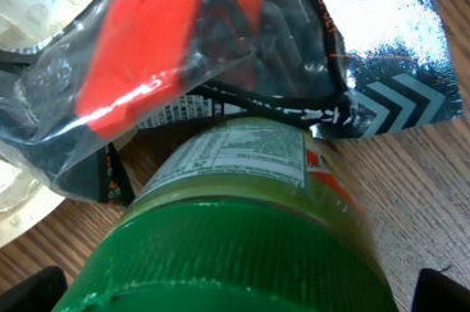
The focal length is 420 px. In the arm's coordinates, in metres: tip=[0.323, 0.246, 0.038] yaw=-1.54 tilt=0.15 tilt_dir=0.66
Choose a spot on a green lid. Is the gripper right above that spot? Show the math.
Green lid: at (220, 284)
Where the gripper would land: (254, 195)
Error right in the image ≈ 0.001 m
Error up in the image ≈ 0.026 m (measured in the arm's xy plane; from this camera angle, the point appears below the landing spot)
Image right, in the arm's axes = (cos(yaw), sin(yaw)) = (cos(-1.54), sin(-1.54)) = (0.031, -1.000)
Image up, in the arm's axes = (-sin(yaw), cos(yaw)) = (1.000, 0.031)
Move = error right × image right + error up × image up = 0.001 × (0.031, -1.000) + 0.026 × (1.000, 0.031) = (0.026, 0.000) m
Goal = tip + move = (0.323, 0.246) + (0.026, 0.000) = (0.349, 0.246) m
Distance to move = √(0.026² + 0.000²) = 0.026 m
Lined up (within 0.02 m)? 0.026 ≥ 0.02, so no
